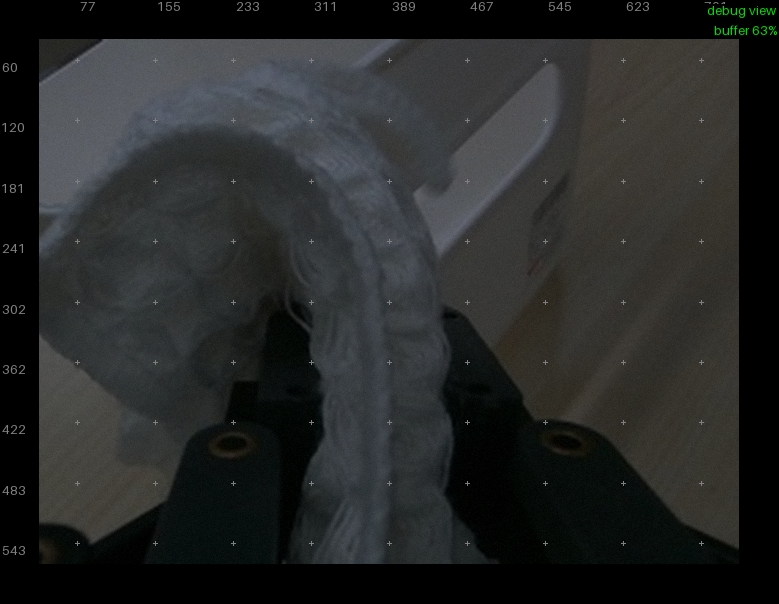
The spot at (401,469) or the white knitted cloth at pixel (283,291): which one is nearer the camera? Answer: spot at (401,469)
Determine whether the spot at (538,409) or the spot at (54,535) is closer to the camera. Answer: spot at (54,535)
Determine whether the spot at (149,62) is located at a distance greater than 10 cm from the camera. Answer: Yes.
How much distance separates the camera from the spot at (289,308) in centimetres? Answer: 9.7
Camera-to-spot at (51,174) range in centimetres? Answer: 29.1
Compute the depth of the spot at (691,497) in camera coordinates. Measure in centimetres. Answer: 19.4
